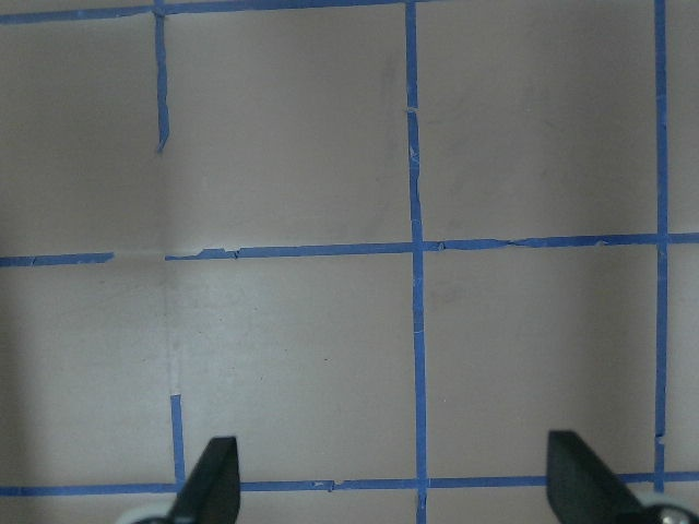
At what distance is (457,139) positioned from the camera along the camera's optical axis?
48.8cm

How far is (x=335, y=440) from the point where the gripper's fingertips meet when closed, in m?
0.378

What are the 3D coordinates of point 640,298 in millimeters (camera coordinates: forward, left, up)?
(496, -284, -34)

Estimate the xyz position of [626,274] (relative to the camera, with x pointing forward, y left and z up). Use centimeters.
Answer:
(49.4, -26.9, -1.0)

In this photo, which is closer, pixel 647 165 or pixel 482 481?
pixel 647 165

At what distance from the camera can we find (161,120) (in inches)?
19.46

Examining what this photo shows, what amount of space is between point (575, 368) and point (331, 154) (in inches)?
12.63

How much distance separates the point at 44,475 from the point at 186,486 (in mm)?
526

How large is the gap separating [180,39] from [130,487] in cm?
45.5

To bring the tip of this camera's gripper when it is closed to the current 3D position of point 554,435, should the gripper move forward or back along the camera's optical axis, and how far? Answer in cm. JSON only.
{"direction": "back", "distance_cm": 1.8}

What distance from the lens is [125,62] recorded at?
0.490m

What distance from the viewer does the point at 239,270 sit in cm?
50.6

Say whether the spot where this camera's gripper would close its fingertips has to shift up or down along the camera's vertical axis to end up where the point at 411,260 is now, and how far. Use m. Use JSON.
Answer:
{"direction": "up", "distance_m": 0.061}

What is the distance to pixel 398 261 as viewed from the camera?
50.0cm

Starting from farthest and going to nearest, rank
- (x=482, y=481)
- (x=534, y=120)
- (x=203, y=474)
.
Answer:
1. (x=482, y=481)
2. (x=534, y=120)
3. (x=203, y=474)

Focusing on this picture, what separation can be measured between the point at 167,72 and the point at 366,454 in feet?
1.402

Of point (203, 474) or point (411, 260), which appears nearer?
point (203, 474)

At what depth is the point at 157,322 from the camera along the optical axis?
0.512m

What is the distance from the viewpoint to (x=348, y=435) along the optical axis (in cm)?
51.6

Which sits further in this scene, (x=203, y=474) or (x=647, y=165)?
(x=647, y=165)

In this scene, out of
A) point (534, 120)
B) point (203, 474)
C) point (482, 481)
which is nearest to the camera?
point (203, 474)

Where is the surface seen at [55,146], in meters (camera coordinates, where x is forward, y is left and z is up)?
(0.500, 0.292, 0.116)

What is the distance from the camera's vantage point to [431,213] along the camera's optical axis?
495 mm

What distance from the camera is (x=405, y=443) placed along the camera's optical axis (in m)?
0.516

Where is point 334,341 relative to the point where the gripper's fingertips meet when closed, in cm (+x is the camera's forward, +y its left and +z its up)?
(34.8, 2.8, -2.0)

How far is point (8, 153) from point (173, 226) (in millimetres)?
180

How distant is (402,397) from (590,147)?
305 millimetres
